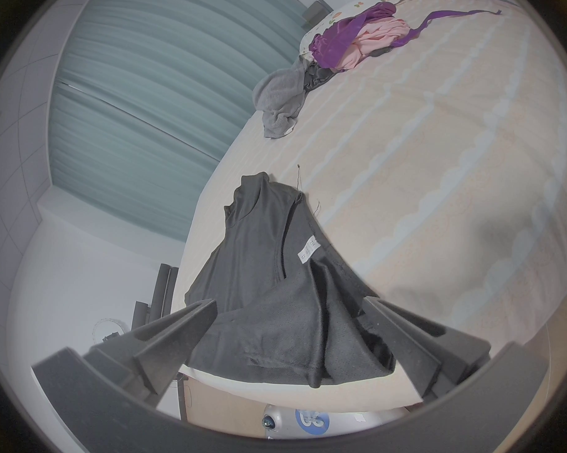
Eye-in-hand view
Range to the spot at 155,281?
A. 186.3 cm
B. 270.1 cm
A.
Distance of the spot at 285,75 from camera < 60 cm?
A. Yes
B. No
A.
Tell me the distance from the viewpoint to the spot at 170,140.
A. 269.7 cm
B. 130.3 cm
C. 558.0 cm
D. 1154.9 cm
B.
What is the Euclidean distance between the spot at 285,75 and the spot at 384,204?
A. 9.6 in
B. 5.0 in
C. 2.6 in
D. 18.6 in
D.
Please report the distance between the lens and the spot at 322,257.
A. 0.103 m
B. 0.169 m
B.
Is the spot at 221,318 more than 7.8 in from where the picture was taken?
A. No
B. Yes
B.
